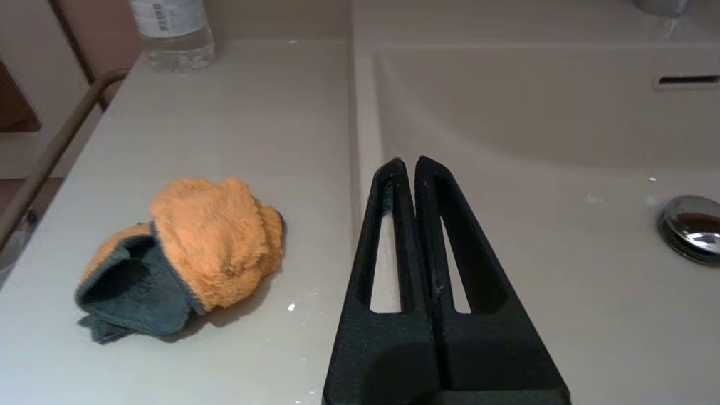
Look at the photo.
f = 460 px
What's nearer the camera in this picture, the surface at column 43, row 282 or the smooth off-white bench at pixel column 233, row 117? The surface at column 43, row 282
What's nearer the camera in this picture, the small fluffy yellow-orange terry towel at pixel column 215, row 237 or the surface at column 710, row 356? The small fluffy yellow-orange terry towel at pixel column 215, row 237
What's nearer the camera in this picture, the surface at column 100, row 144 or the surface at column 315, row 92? The surface at column 100, row 144
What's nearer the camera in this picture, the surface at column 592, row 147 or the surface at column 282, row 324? The surface at column 282, row 324
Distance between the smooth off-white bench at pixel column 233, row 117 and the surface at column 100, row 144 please 111mm
